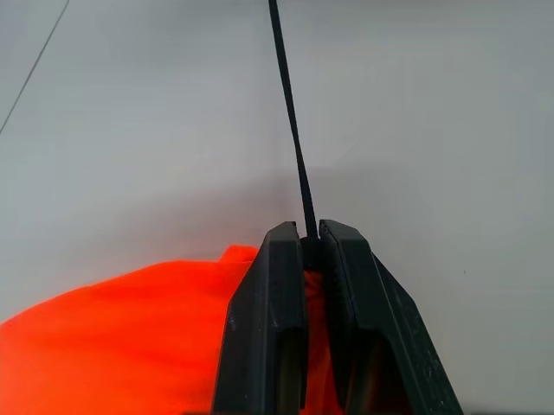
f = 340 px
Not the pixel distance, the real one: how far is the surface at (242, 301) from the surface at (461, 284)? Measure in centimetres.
around 7.6 cm
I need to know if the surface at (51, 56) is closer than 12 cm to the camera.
no
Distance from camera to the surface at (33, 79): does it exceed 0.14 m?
yes
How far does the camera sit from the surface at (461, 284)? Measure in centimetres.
around 10.6 cm
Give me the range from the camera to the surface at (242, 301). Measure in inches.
around 2.6 in
